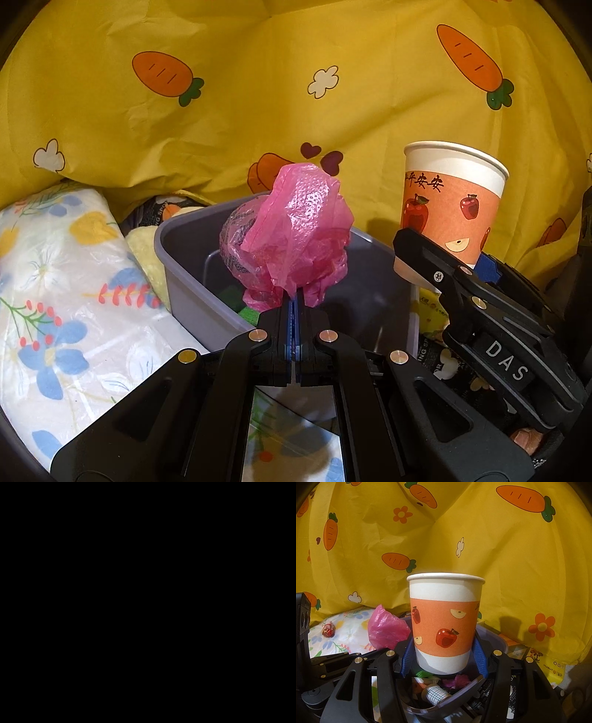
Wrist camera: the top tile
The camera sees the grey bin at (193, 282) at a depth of 0.134 meters.
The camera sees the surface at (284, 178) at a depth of 0.102 meters.
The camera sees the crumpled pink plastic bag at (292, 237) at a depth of 0.093 meters.
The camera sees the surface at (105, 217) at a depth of 0.238 meters.
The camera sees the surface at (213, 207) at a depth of 0.227 meters.
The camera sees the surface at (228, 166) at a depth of 0.488 meters.
